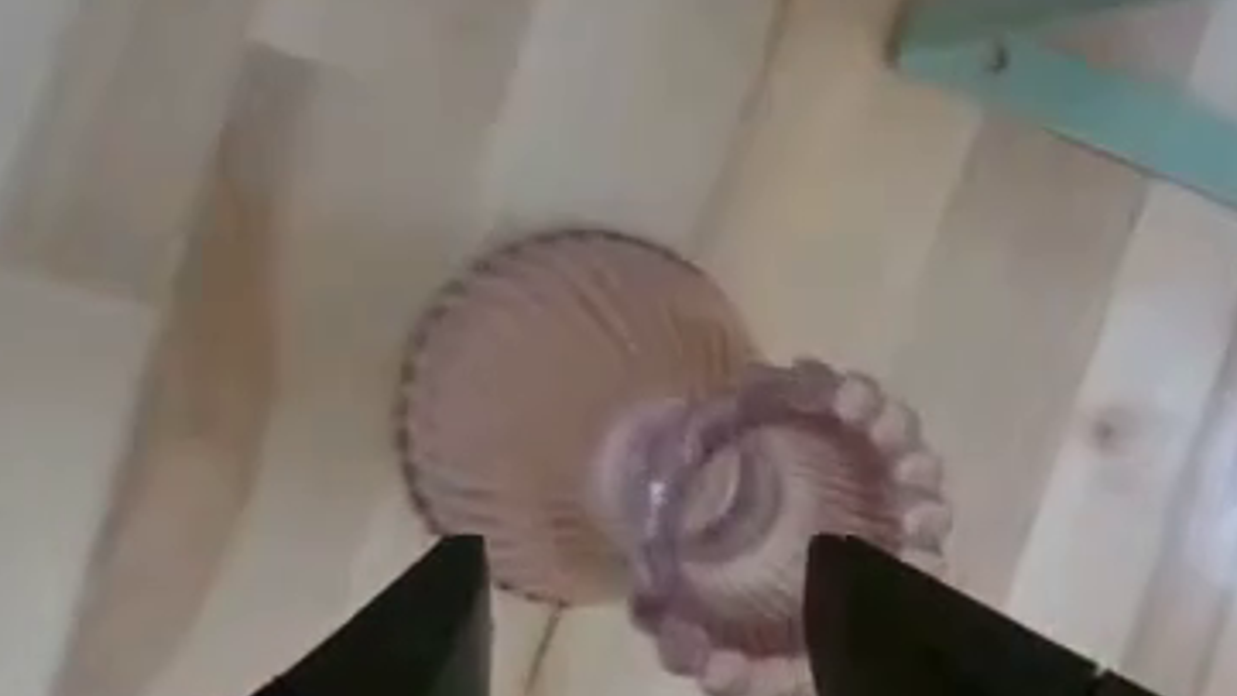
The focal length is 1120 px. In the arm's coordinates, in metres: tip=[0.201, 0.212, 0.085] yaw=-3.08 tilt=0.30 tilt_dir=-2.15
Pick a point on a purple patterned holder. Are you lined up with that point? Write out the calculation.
Purple patterned holder: at (560, 372)
Going straight down, the gripper lands at: (526, 451)
Error right in the picture ~ 0.007 m
Error up in the picture ~ 0.015 m
Picture right, in the arm's axes = (cos(yaw), sin(yaw)) = (cos(-3.08), sin(-3.08)) = (-0.998, -0.062)
Picture up, in the arm's axes = (-sin(yaw), cos(yaw)) = (0.062, -0.998)
Move = error right * picture right + error up * picture up = 0.007 * (-0.998, -0.062) + 0.015 * (0.062, -0.998) = (-0.006, -0.015) m
Target = tip + move = (0.201, 0.212) + (-0.006, -0.015) = (0.195, 0.197) m
Distance to move = sqrt((-0.006)**2 + (-0.015)**2) = 0.016 m
Lined up (within 0.02 m)? 0.016 < 0.02, so yes
